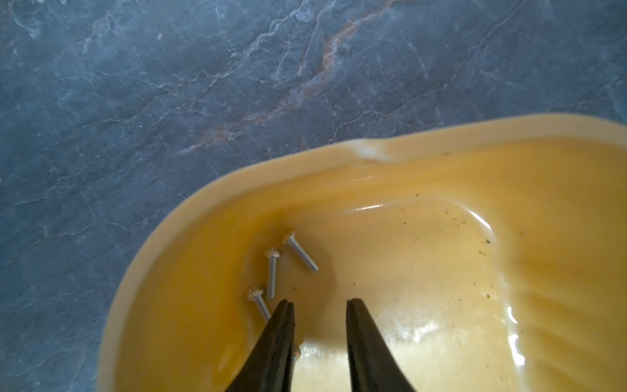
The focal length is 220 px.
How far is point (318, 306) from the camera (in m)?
0.11
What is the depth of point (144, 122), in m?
0.12
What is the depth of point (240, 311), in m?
0.11
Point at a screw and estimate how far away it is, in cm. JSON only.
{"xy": [288, 240], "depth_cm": 11.2}
